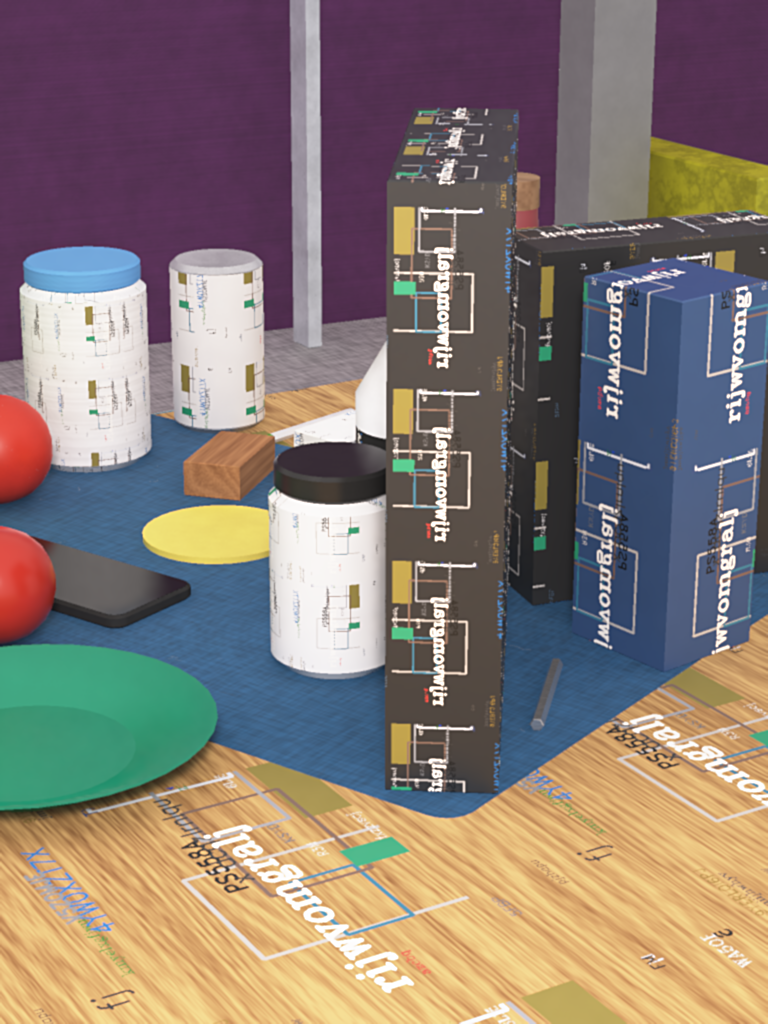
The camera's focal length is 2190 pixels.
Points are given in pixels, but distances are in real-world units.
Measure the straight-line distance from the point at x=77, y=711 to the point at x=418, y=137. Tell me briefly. Somewhere around 34 cm.
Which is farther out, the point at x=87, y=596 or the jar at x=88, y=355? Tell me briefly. The jar at x=88, y=355 is further.
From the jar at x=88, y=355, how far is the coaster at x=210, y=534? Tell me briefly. 17 cm
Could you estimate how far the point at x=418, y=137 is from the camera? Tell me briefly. 105 cm, roughly.
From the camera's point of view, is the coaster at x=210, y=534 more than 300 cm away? No.
